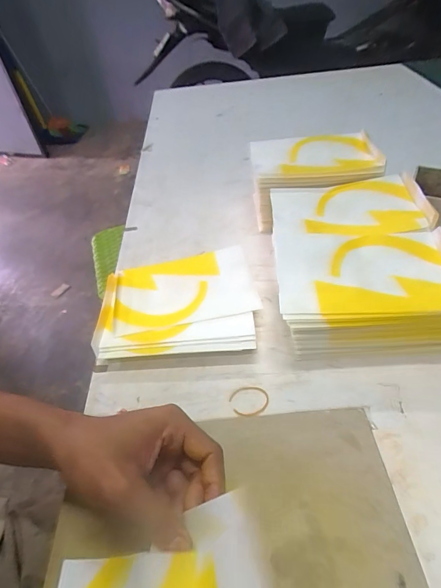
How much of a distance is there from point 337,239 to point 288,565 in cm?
31.1

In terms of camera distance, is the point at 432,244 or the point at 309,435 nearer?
the point at 309,435

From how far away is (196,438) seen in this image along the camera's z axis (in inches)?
10.05

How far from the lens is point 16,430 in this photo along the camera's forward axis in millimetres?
265

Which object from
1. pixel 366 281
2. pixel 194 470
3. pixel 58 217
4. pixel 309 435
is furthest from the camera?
pixel 58 217

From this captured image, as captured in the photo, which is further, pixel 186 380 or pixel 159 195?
pixel 159 195

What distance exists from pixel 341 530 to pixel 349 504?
20 millimetres

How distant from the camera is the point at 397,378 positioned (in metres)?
0.364

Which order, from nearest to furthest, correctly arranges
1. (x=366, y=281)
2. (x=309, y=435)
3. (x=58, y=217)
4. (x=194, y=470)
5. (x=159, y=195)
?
(x=194, y=470) < (x=309, y=435) < (x=366, y=281) < (x=159, y=195) < (x=58, y=217)

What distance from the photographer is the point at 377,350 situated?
376 mm

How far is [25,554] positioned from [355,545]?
0.985 ft

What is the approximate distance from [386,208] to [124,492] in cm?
41.6

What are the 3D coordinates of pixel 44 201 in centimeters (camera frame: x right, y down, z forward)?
(-102.5, -54.0, 203.9)

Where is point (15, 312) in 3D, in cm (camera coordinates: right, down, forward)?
(-84.5, 7.6, 144.3)

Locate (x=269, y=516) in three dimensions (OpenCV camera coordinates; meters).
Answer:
(0.040, 0.180, 0.283)

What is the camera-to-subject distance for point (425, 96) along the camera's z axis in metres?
0.864

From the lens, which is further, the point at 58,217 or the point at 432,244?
the point at 58,217

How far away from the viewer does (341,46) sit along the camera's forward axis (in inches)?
70.24

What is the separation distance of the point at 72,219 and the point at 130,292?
1.713m

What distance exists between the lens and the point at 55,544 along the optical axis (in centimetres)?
28.5

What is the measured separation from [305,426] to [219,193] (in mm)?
483

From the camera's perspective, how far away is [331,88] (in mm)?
1013

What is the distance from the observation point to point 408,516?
281 mm
